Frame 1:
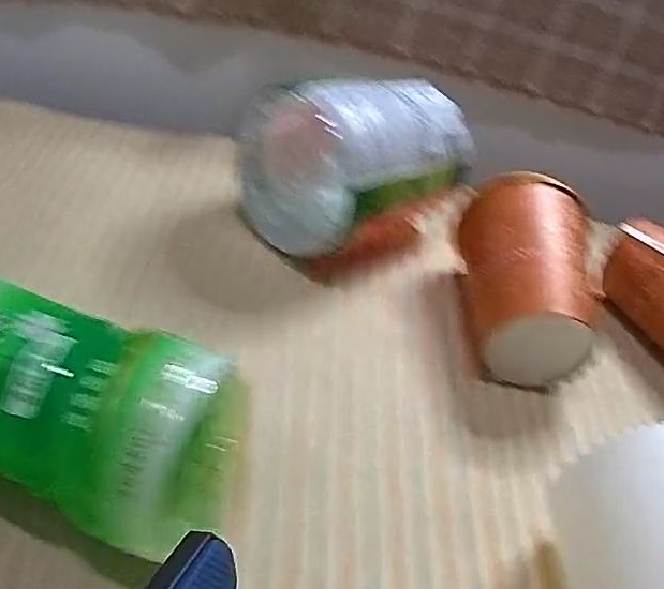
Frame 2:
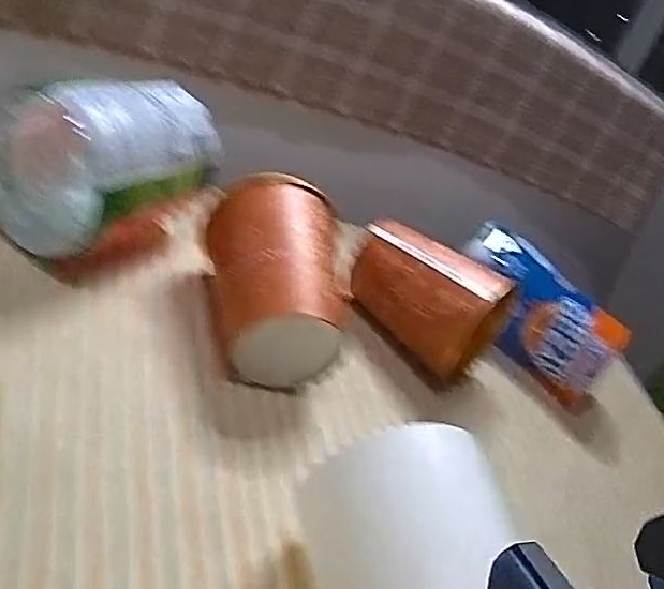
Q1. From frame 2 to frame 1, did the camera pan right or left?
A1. left

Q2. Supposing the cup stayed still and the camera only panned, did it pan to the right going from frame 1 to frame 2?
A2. yes

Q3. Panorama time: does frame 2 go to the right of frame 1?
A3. yes

